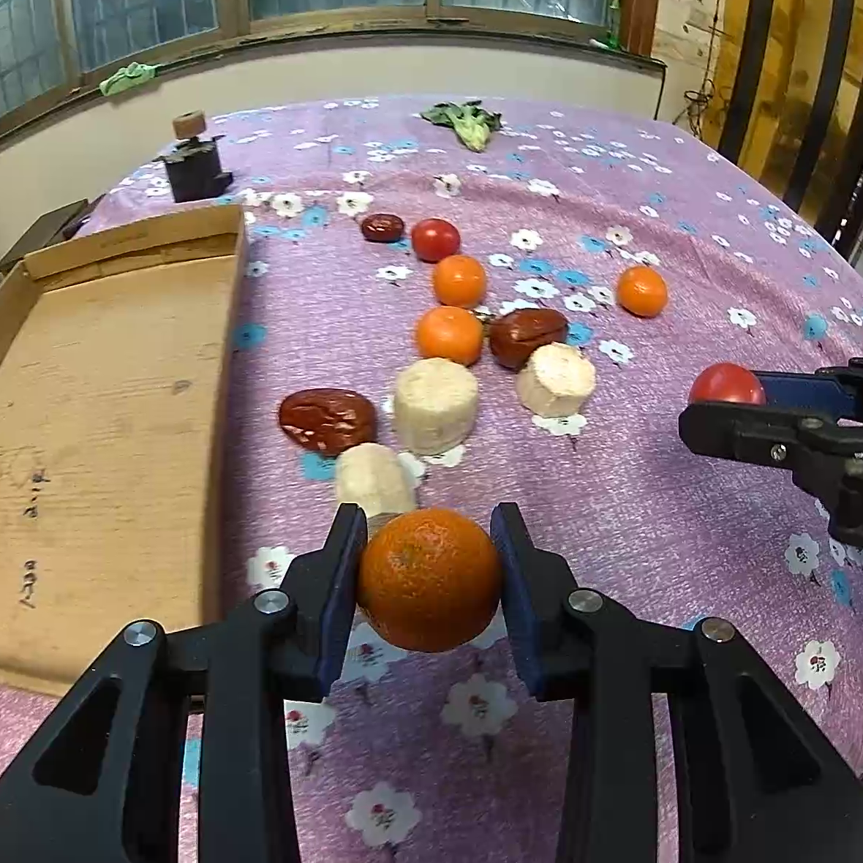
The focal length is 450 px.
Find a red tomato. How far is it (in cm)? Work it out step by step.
Location: (434, 238)
Endpoints: (413, 248), (457, 228)
Apparent span = √((457 − 413)² + (248 − 228)²) = 48 px
Physical span ≈ 3.1 cm
Depth = focal length × physical span ÷ apparent span = 450 × 3.1 ÷ 48 = 29.1 cm
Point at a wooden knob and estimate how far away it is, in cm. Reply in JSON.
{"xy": [186, 126], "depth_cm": 32.6}
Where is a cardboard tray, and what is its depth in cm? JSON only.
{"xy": [56, 505], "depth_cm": 15.5}
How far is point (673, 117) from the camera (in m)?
1.195
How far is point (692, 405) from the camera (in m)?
0.129
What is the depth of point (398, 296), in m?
0.267
